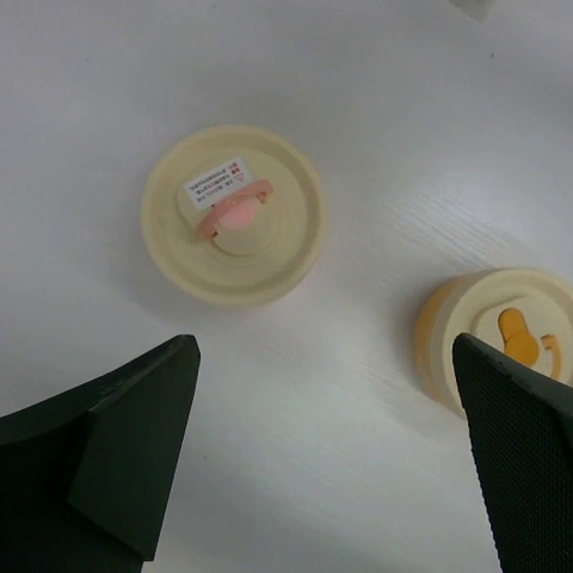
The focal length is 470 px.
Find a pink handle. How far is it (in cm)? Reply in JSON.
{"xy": [260, 190], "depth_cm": 28.9}
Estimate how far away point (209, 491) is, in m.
0.346
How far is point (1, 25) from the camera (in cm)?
33.7
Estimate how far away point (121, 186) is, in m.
0.344
